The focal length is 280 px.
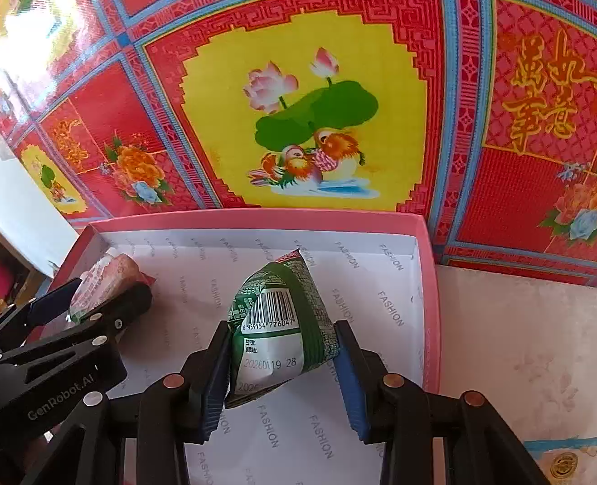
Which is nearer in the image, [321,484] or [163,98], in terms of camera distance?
[321,484]

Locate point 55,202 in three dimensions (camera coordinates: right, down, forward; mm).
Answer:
(-307, -56, 251)

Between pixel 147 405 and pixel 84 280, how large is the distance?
152mm

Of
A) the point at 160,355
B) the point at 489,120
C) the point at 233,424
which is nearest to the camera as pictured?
the point at 489,120

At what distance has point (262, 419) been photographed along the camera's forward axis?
0.116 m

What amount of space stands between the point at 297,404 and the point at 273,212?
107 mm

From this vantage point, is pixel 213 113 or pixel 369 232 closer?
pixel 213 113

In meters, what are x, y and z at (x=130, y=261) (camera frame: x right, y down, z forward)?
(-0.106, 0.011, 0.153)

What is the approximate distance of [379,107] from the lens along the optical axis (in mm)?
99

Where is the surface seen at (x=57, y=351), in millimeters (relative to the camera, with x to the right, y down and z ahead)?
(-107, 47, 81)

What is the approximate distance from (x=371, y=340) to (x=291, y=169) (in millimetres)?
96

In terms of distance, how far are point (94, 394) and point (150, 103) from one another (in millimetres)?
139

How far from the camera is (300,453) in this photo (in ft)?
0.335

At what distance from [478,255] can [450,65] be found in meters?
0.112

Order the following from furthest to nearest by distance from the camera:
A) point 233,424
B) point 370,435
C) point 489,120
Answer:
point 233,424
point 489,120
point 370,435

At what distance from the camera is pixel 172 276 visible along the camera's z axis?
186 mm

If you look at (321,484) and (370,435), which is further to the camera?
(321,484)

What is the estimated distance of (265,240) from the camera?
0.587ft

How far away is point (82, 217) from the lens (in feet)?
0.847

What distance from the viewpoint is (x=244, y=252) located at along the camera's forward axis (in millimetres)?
185

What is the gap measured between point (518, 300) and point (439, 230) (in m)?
0.069

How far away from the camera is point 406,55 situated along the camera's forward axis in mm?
78

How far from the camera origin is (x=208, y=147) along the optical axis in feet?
0.463
